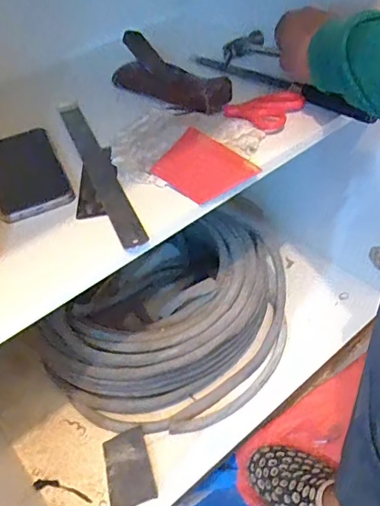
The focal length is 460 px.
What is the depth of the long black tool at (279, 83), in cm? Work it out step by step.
Edge pixels: (196, 56), (376, 121)
Actual size parallel to the image plane ≈ 26.3 cm
Size in pixels = √((376 − 196)² + (121 − 56)²) = 191 px
Depth = focal length × actual size / size in pixels = 460 × 26.3 / 191 = 63.3 cm
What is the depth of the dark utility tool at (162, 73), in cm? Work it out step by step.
Edge pixels: (125, 63), (230, 101)
Actual size parallel to the image plane ≈ 14.7 cm
Size in pixels = √((230 − 125)² + (101 − 63)²) = 112 px
Depth = focal length × actual size / size in pixels = 460 × 14.7 / 112 = 60.4 cm
